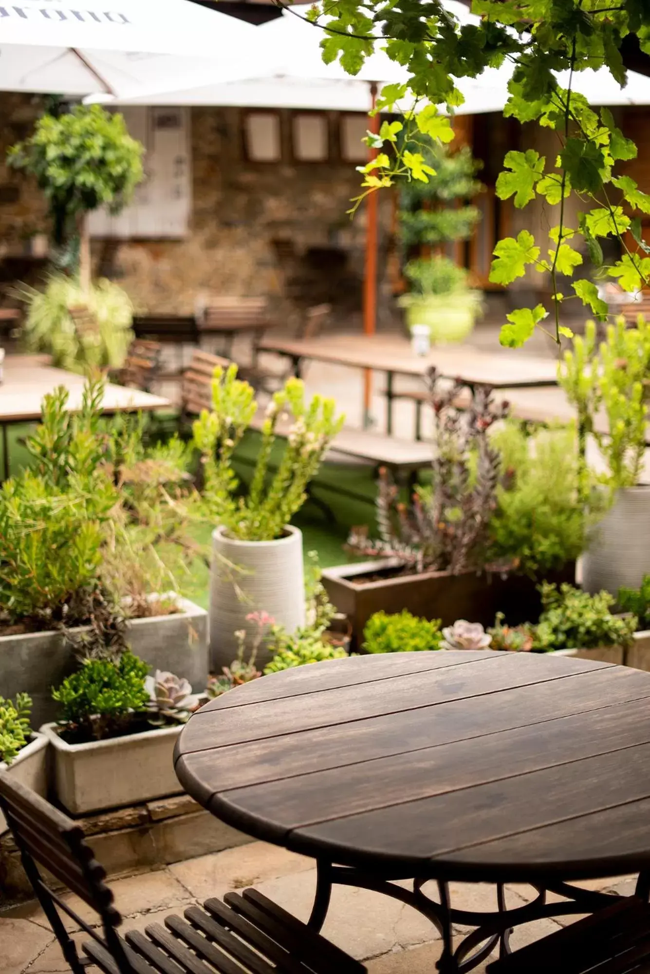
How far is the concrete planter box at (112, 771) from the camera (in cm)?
320.9
